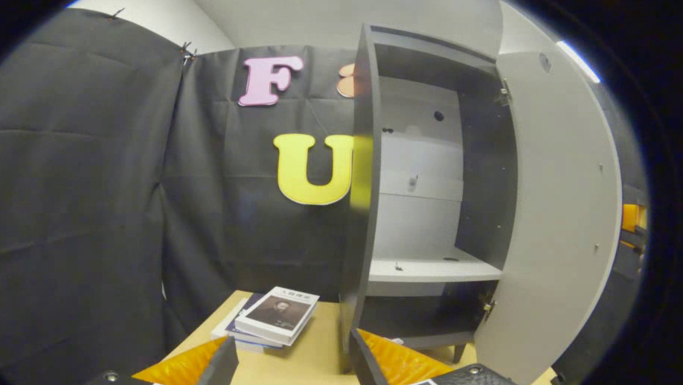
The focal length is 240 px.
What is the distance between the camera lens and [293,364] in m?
0.491

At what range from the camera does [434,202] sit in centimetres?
78.2

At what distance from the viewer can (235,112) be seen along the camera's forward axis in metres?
0.954

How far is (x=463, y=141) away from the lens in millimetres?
787

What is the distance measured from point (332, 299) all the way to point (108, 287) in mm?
935

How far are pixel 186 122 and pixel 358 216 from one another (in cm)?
91.1

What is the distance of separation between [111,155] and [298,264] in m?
0.919

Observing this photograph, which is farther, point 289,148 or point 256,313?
point 289,148

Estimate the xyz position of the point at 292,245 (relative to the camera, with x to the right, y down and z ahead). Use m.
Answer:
(-0.195, 0.240, 0.914)

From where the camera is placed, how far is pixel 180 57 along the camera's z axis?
86.9 cm

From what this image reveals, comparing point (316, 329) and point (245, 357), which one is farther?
point (316, 329)

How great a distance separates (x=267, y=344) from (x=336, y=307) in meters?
0.399

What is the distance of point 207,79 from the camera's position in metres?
0.946

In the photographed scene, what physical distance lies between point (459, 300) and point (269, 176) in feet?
2.898

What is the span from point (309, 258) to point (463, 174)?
702 mm

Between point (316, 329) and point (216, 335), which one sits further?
point (316, 329)

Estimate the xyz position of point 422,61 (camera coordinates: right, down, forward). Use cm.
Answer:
(25.5, -43.2, 56.4)

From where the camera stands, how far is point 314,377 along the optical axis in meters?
0.446

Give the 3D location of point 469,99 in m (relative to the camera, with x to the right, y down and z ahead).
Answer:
(0.480, -0.389, 0.710)

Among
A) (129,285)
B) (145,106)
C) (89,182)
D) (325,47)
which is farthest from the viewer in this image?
(325,47)

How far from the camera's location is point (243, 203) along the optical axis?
90.9 centimetres

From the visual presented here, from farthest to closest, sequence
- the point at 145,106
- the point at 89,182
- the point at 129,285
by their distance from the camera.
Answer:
the point at 145,106 → the point at 129,285 → the point at 89,182

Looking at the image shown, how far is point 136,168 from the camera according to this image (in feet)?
2.241
